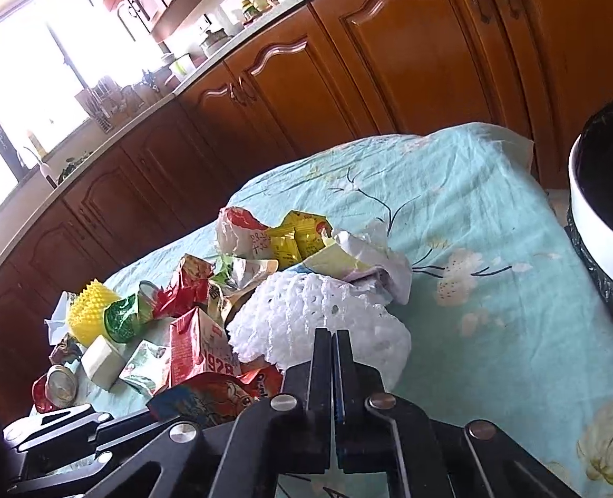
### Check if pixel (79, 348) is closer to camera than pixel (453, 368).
No

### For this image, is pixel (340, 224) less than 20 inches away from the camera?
Yes

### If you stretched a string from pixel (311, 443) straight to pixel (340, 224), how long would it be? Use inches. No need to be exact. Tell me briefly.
~10 inches

